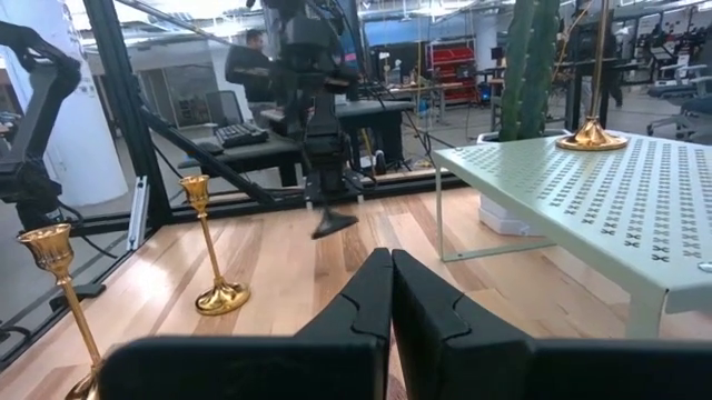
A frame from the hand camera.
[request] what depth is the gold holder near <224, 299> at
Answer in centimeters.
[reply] 44.0 centimetres.
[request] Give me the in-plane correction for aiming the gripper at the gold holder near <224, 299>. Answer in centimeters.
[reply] 17.2 centimetres to the left, 20.8 centimetres down.
